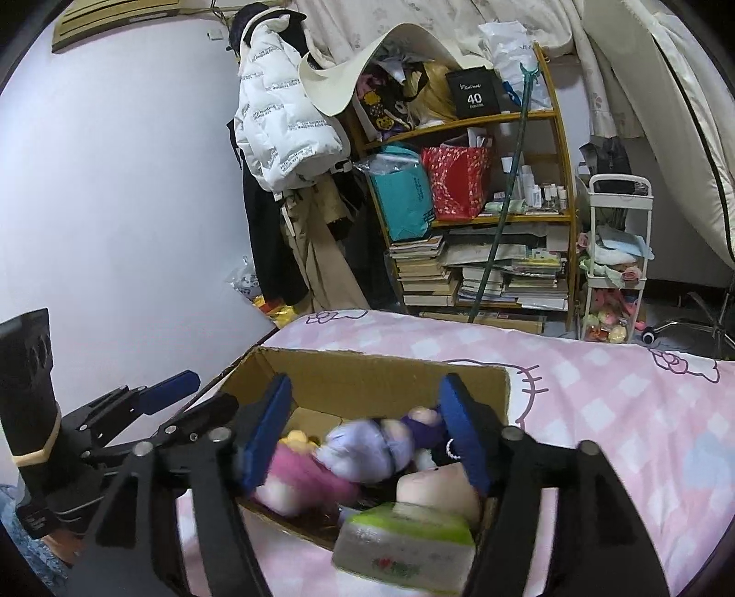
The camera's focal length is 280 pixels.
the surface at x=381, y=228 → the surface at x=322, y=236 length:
23 centimetres
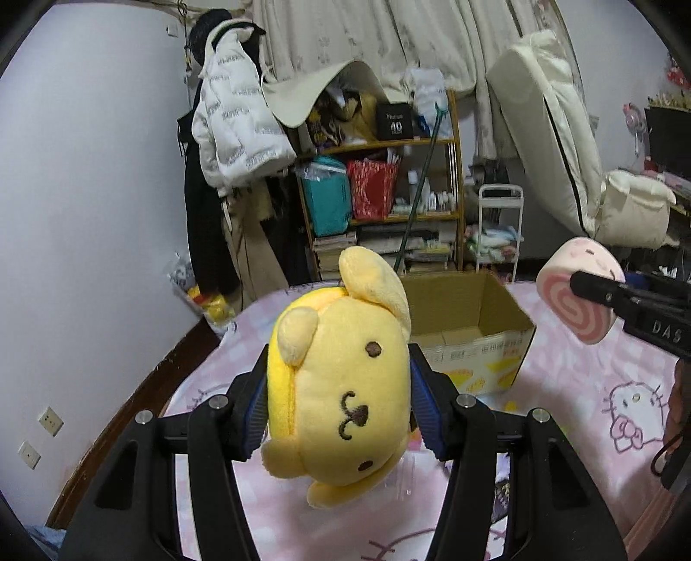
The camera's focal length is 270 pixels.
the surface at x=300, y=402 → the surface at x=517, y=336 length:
26 centimetres
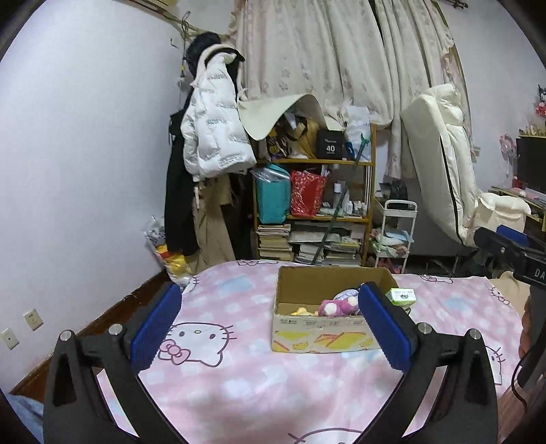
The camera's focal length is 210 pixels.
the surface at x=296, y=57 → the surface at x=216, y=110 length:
82 centimetres
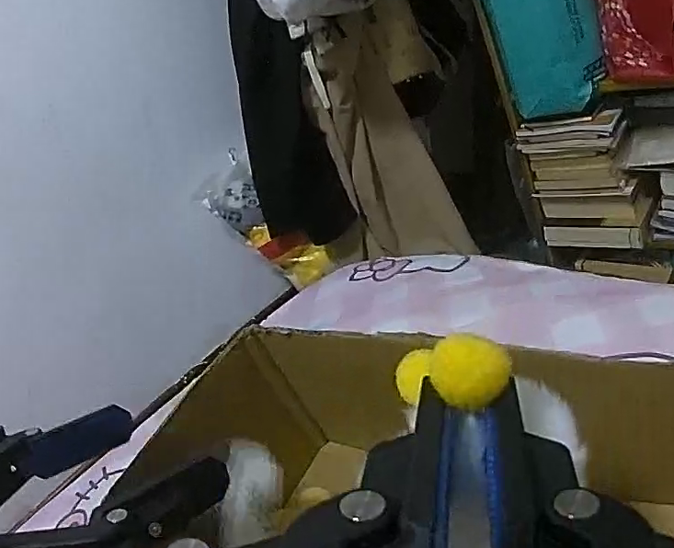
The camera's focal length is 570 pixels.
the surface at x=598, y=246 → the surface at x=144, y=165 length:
97 centimetres
